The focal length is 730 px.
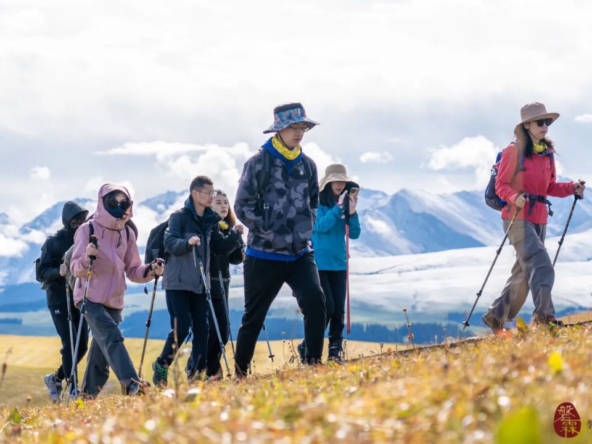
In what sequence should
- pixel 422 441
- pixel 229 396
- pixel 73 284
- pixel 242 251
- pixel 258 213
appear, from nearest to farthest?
pixel 422 441 → pixel 229 396 → pixel 258 213 → pixel 73 284 → pixel 242 251

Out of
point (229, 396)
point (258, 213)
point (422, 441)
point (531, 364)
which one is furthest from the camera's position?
point (258, 213)

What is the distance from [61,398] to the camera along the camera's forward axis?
9640mm

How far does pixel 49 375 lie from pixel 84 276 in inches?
180

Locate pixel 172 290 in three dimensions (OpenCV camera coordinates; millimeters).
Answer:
(-1864, 1037, 10971)

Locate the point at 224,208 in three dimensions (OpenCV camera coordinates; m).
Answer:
(-1.22, -0.23, 12.37)

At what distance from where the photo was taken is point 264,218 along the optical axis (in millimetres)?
8734

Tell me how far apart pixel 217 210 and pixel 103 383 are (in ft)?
11.4

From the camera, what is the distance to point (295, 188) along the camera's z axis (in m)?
8.86

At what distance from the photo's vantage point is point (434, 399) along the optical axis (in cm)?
378

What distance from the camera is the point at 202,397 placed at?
5.21 metres

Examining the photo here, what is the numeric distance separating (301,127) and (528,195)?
140 inches

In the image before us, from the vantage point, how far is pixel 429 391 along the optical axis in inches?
152

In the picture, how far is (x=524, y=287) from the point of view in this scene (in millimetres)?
10593

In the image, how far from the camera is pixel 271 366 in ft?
33.3

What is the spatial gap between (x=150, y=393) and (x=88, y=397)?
2.67m

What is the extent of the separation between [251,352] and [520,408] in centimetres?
612

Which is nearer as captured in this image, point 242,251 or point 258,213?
point 258,213

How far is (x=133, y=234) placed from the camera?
401 inches

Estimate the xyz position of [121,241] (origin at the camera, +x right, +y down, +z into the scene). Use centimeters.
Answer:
(-239, 27, 1000)

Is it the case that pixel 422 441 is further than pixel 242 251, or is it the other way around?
pixel 242 251

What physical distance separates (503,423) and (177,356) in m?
2.82
